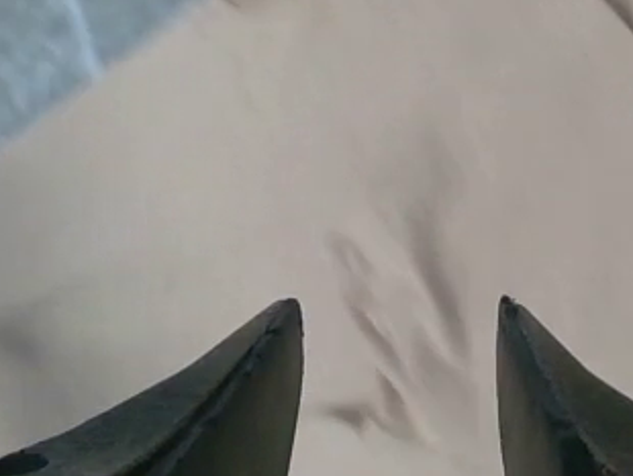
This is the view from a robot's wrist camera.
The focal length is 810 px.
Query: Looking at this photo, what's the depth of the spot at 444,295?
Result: roughly 340 mm
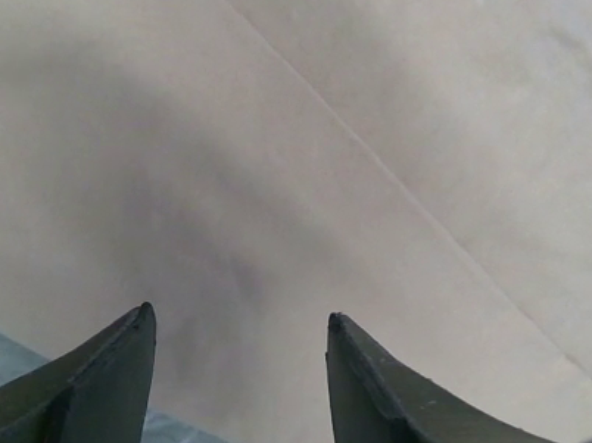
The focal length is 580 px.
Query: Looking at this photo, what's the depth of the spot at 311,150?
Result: roughly 211 mm
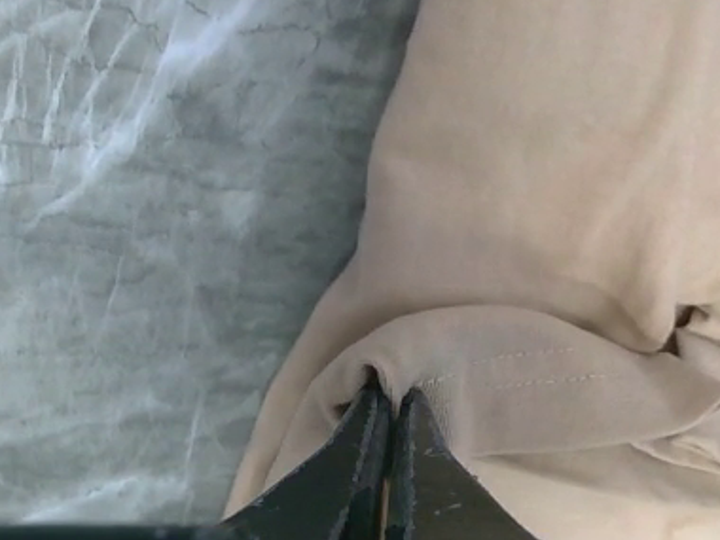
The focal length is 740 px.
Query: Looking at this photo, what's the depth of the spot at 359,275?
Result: roughly 169 mm
